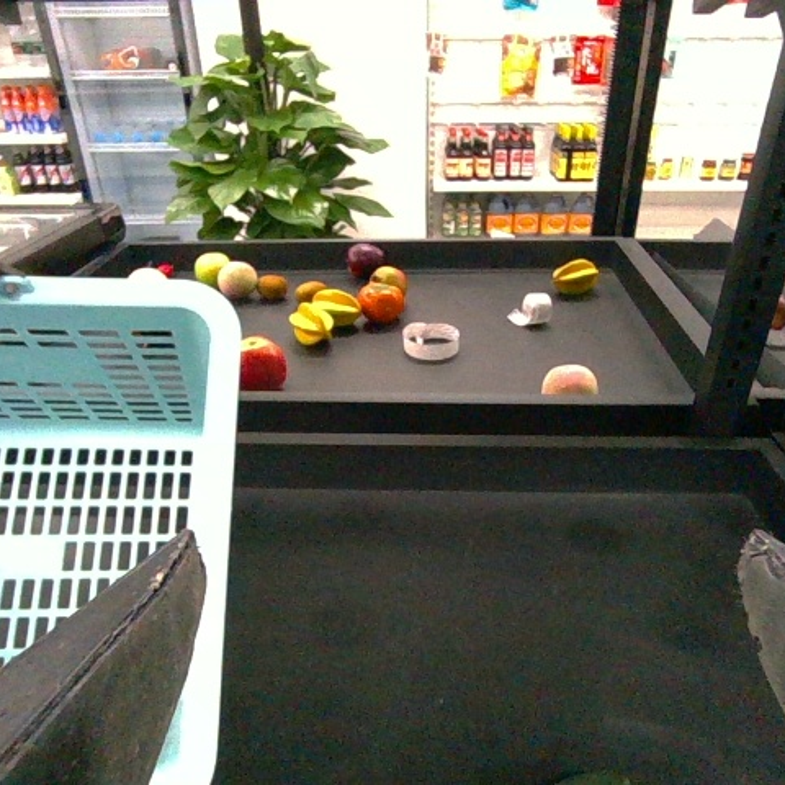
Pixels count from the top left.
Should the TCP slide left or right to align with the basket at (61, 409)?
left
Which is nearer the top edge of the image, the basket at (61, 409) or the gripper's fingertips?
the basket at (61, 409)
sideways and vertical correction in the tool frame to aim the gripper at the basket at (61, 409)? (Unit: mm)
257 to the left, 170 down
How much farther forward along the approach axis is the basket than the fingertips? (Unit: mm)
325
